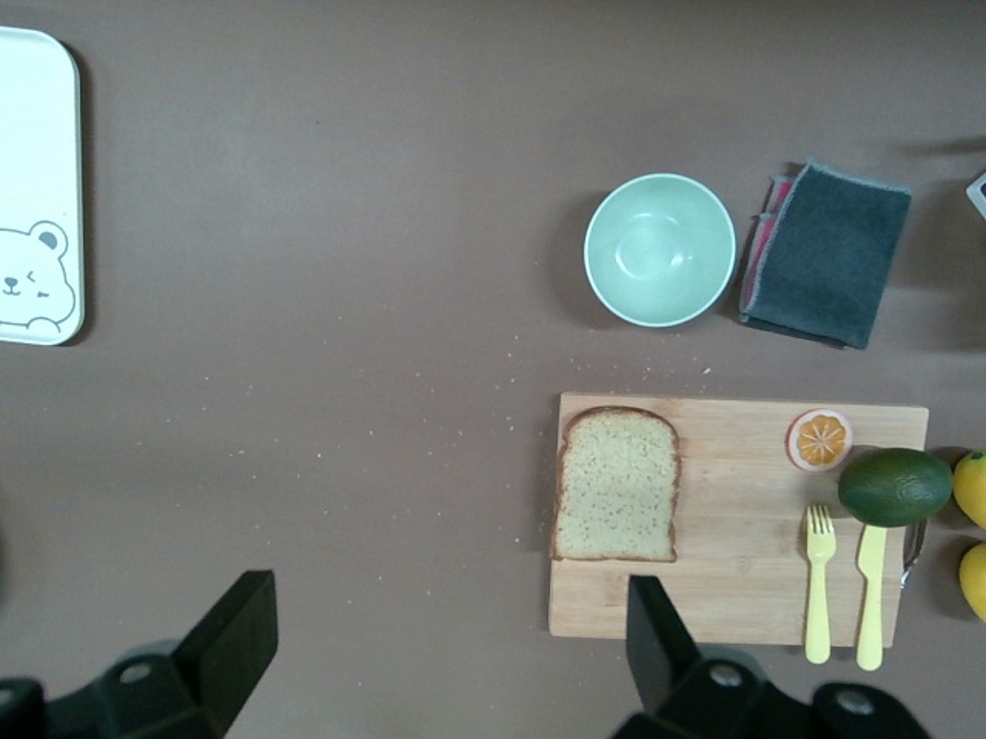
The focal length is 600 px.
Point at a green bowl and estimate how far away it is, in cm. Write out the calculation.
Pixel: (658, 237)
Endpoints: (584, 250), (735, 250)
Apparent span = 735 - 584 = 151 px
Physical span: about 11.8 cm
Depth = focal length * physical span / apparent span = 600 * 11.8 / 151 = 46.9 cm
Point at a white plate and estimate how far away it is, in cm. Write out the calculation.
Pixel: (42, 300)
Endpoints: (42, 34), (42, 344)
Apparent span = 344 - 34 = 310 px
Physical span: about 26.6 cm
Depth = focal length * physical span / apparent span = 600 * 26.6 / 310 = 51.5 cm
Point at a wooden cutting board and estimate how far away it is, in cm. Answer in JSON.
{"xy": [737, 578], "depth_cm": 55.6}
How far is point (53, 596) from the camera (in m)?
0.593
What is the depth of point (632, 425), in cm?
52.2
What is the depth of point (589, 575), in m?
0.559
